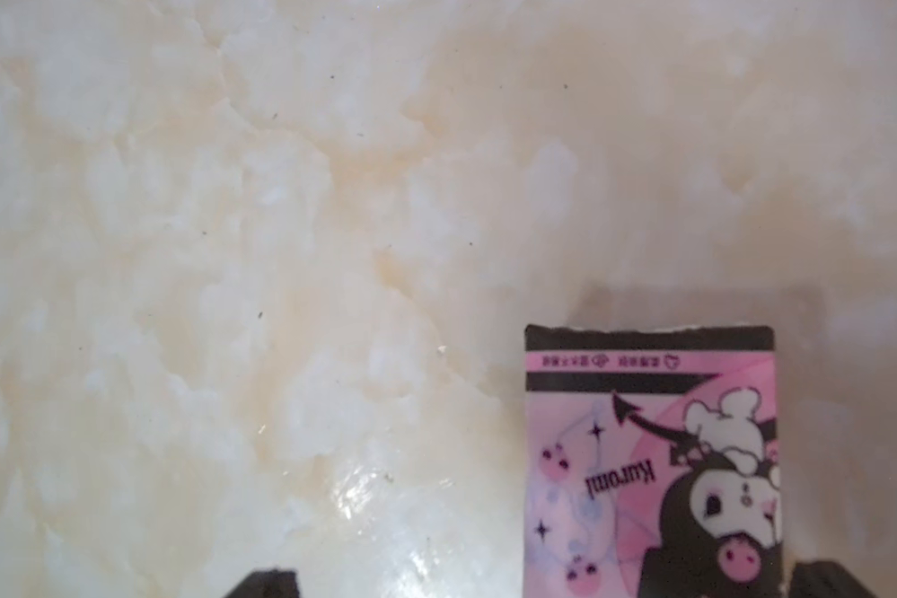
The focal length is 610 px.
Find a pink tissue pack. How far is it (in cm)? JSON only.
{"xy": [649, 533], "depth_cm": 11.8}
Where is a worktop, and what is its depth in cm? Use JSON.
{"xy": [416, 583], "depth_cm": 15.3}
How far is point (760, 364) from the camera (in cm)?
11.8
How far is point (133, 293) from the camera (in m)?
0.187
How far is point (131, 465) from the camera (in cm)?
17.7
